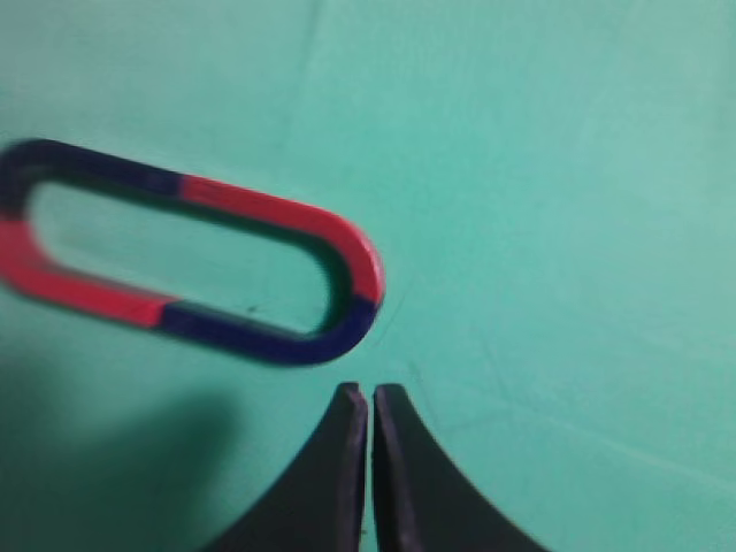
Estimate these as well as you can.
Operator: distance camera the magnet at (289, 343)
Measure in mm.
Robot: 278 millimeters
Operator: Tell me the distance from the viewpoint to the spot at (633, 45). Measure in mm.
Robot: 266 millimeters
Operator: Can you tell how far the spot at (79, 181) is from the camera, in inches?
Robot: 11.5 inches
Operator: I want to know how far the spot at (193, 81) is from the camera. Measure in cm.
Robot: 28.6 centimeters
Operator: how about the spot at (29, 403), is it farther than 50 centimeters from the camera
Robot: nope
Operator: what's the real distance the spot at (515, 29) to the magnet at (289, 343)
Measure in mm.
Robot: 186 millimeters
